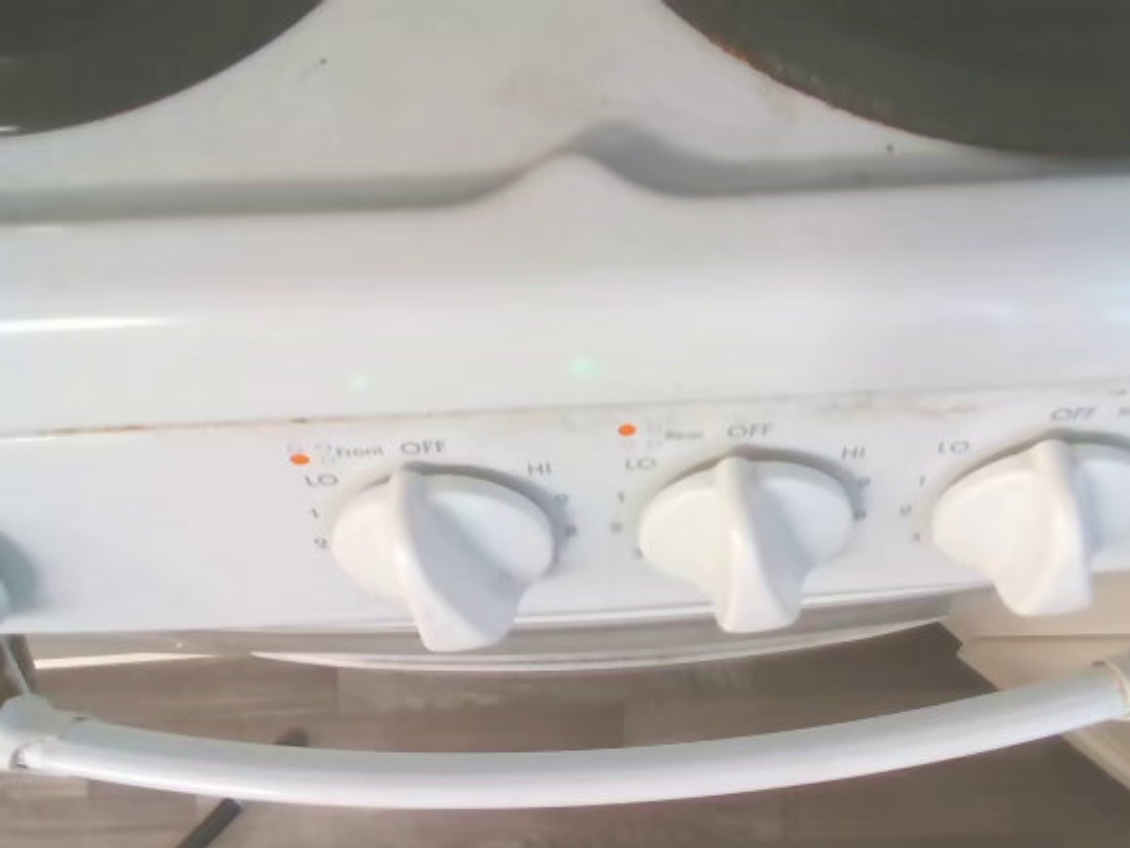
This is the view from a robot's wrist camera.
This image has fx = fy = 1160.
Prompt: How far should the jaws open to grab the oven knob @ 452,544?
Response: roughly 3.2cm

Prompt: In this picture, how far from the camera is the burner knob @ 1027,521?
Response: roughly 26.1cm

